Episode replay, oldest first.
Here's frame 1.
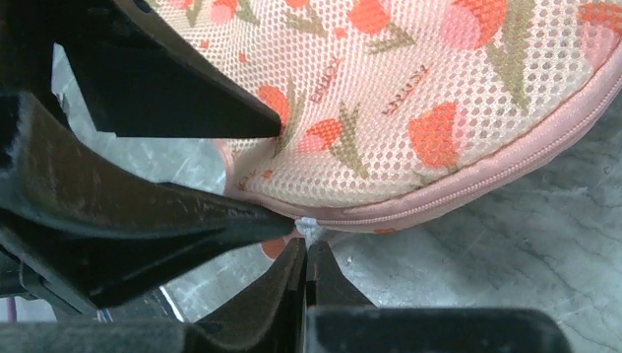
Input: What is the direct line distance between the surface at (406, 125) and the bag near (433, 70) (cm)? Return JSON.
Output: {"result_cm": 2.3}
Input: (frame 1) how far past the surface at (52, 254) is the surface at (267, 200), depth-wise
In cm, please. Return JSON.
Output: {"result_cm": 5.8}
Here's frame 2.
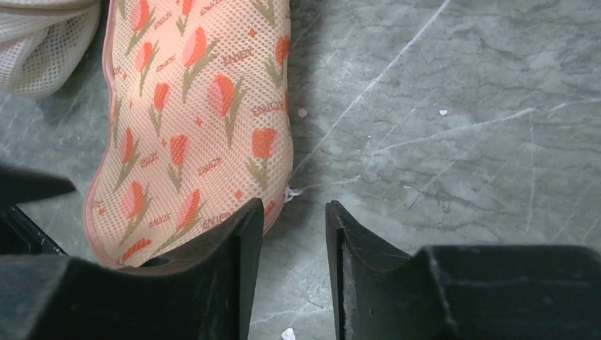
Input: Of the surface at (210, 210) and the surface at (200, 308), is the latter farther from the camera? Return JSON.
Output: {"result": false}
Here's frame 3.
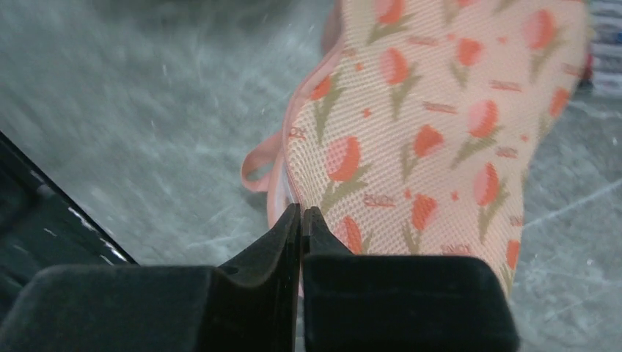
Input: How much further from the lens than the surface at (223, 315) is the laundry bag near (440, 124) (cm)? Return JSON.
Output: {"result_cm": 17.0}
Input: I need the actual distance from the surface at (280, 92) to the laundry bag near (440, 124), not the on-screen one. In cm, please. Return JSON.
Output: {"result_cm": 12.4}
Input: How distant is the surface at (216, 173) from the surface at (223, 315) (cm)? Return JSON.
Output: {"result_cm": 21.8}
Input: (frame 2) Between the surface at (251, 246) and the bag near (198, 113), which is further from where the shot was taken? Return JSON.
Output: {"result": "bag near (198, 113)"}
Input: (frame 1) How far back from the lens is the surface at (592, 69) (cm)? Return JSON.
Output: {"result_cm": 11.6}
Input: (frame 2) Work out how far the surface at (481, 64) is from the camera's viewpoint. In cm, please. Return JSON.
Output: {"result_cm": 18.6}
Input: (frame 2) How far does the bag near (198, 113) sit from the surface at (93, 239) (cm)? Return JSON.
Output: {"result_cm": 12.5}
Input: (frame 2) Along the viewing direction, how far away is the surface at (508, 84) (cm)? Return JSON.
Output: {"result_cm": 17.8}
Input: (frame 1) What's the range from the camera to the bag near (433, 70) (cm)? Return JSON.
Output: {"result_cm": 14.8}
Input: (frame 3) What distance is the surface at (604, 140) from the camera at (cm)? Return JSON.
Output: {"result_cm": 27.5}
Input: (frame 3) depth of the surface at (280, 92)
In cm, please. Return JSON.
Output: {"result_cm": 25.4}
